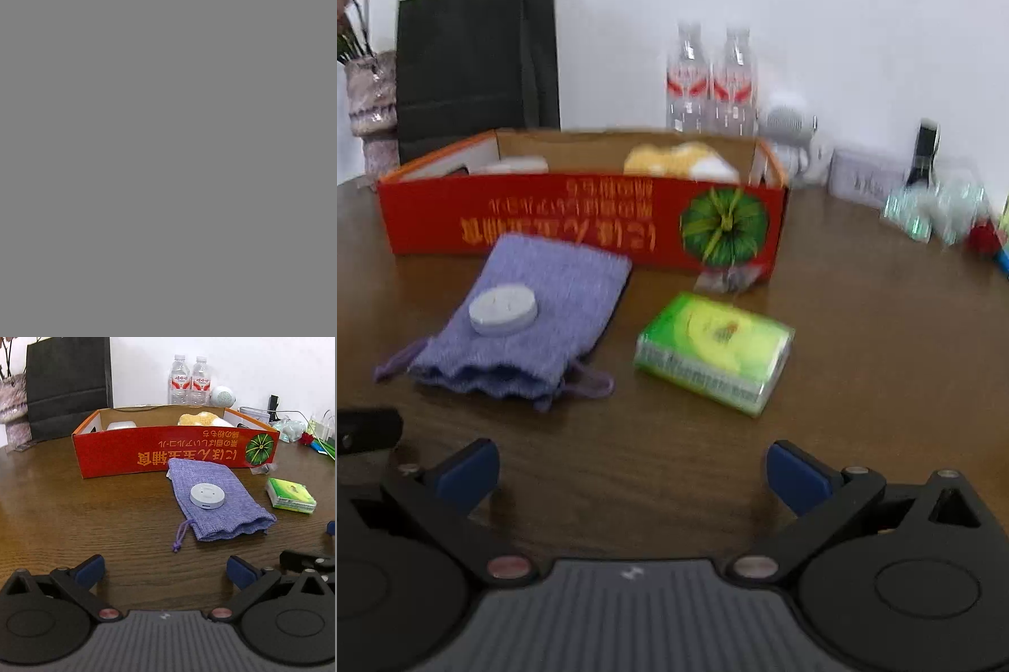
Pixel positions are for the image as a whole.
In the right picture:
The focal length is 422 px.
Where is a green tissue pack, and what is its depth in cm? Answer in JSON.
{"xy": [713, 353], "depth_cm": 18.7}
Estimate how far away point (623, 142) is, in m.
0.441
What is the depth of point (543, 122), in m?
0.556
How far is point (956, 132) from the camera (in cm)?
44.0
